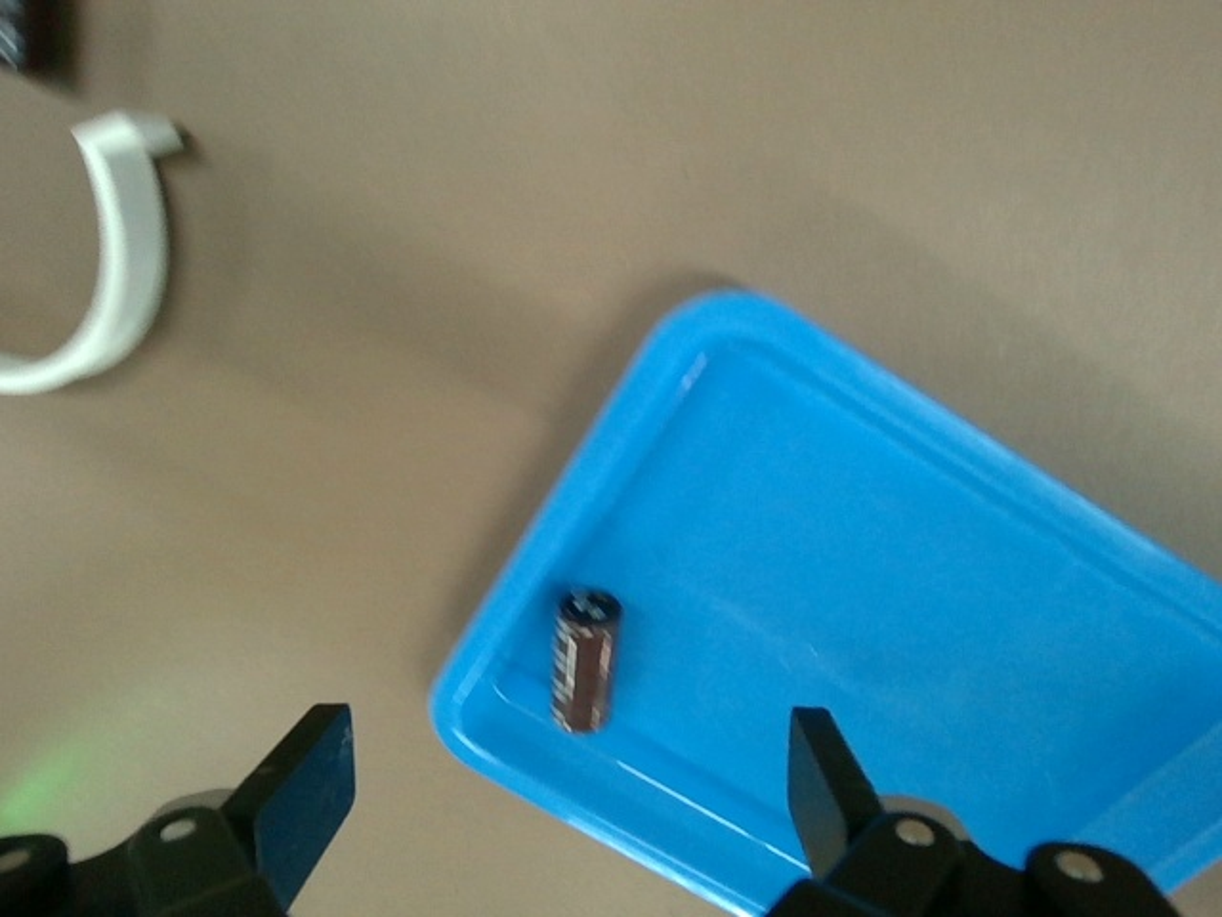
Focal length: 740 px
**To reach the capacitor, which way would the tray near column 917, row 554 need to slide across the image, right or left?**
Left

**Would the robot find the capacitor too wide for its fingers, which open to 0.01 m? (Y/N)**
Y

